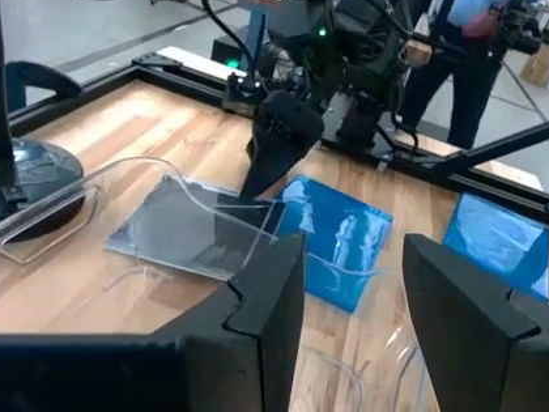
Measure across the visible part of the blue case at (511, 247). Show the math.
True size ≈ 13.9 cm
Edge pixels: (450, 221), (548, 264)
Size in pixels = √((548 − 450)² + (264 − 221)²) = 107 px
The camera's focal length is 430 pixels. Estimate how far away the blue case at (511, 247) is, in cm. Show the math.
Distance from the camera = focal length × true size / size in pixels = 430 × 13.9 / 107 = 55.9 cm
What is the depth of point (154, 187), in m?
0.48
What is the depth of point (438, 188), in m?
0.68
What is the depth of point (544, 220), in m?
0.67
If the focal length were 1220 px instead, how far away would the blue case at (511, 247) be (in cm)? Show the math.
Distance from the camera = focal length × true size / size in pixels = 1220 × 13.9 / 107 = 158.5 cm
